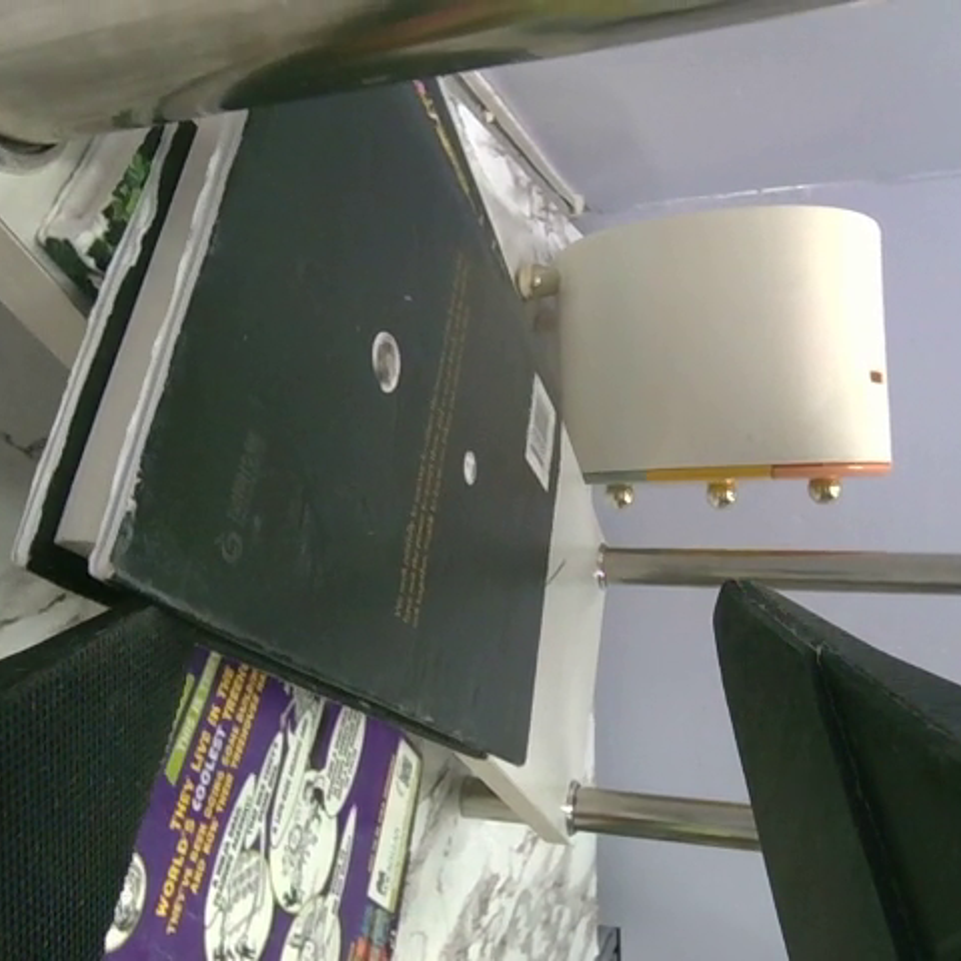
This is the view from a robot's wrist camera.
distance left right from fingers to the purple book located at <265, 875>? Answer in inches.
left: 2.6 inches

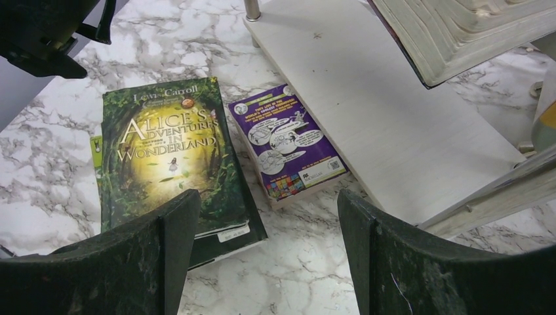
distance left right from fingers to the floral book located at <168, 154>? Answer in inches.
left: 4.9 inches

